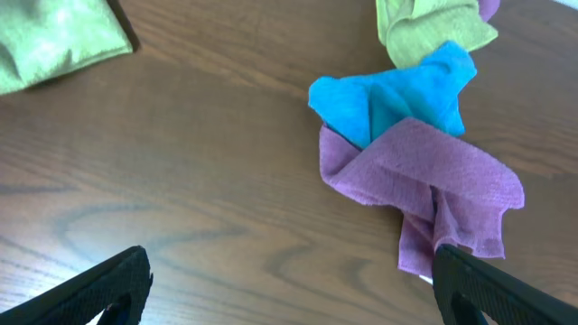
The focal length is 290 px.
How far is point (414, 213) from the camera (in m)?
0.350
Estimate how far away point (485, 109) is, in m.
0.452
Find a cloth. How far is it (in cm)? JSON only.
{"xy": [420, 171], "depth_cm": 33.8}
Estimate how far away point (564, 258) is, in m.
0.420
